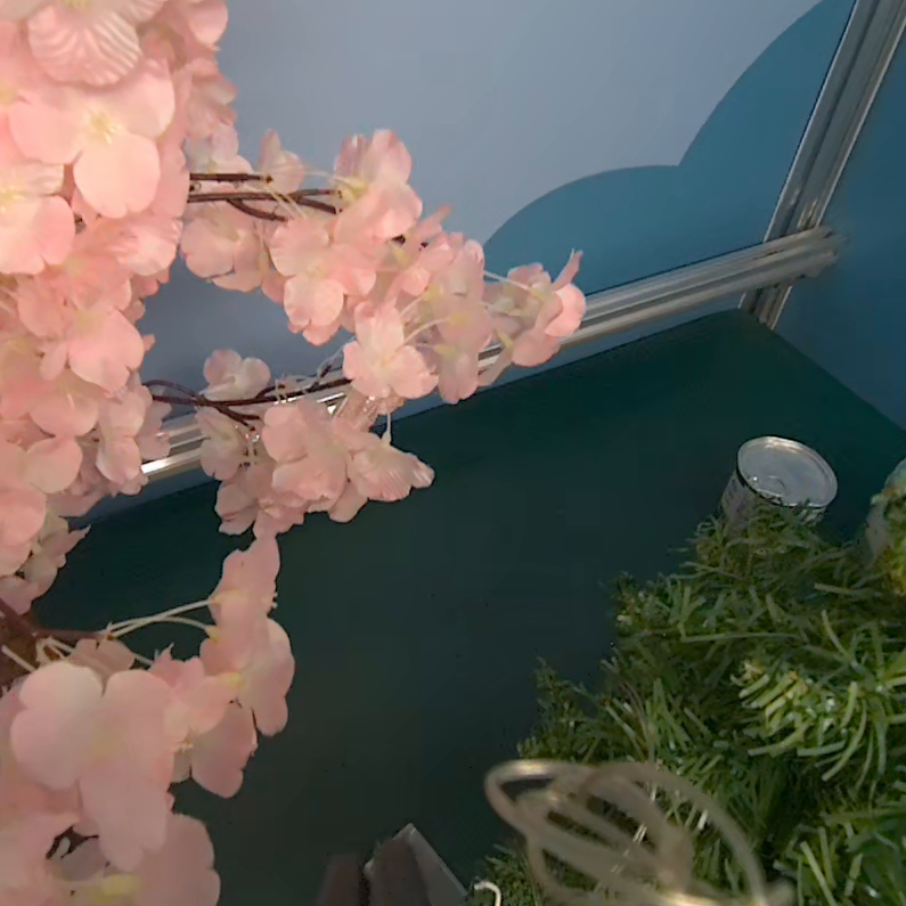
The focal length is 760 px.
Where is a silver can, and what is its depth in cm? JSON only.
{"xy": [782, 472], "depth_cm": 60.9}
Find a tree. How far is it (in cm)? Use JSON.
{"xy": [896, 704], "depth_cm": 20.9}
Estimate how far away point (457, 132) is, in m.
0.591
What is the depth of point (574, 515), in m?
0.640
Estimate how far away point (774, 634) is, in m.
0.234
